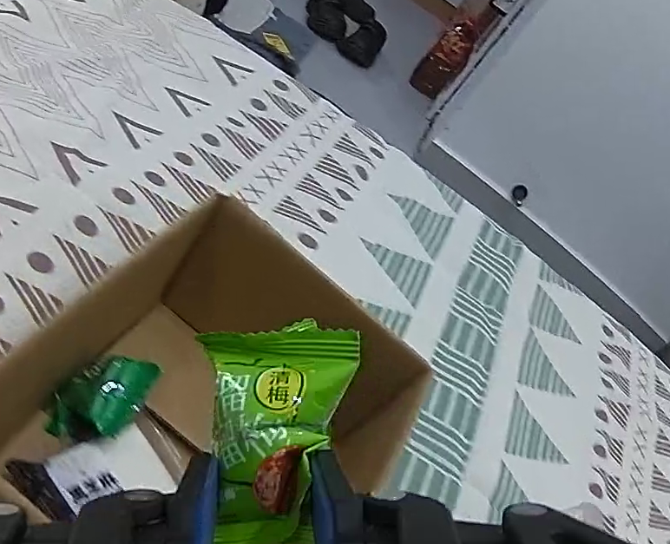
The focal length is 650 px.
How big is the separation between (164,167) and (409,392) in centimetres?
27.0

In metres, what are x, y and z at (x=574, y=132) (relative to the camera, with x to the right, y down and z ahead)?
(0.597, -0.349, 1.508)

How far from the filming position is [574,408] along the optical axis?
55.6 cm

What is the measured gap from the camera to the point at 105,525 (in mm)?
89

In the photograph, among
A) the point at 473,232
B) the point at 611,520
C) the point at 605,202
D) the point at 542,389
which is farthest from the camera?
the point at 605,202

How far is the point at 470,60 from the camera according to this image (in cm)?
176.0

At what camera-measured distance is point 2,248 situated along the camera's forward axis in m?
0.352

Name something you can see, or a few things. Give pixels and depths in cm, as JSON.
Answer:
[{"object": "open cardboard box", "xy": [332, 298], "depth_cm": 34.1}, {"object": "dark green packet", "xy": [104, 395], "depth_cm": 28.3}, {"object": "bright green snack packet", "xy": [272, 402], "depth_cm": 14.7}]

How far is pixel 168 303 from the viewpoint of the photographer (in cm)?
38.4

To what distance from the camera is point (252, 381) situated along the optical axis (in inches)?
5.87

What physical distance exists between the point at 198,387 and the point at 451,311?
268 mm

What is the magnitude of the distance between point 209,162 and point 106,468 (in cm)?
31.1

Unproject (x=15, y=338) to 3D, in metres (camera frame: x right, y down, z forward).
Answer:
(-0.173, 0.035, 0.320)

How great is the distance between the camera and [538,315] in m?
0.619

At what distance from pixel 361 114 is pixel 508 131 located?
1.264 feet

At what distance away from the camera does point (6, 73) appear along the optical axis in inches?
18.04

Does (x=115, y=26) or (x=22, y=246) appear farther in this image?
(x=115, y=26)

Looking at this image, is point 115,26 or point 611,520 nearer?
point 611,520
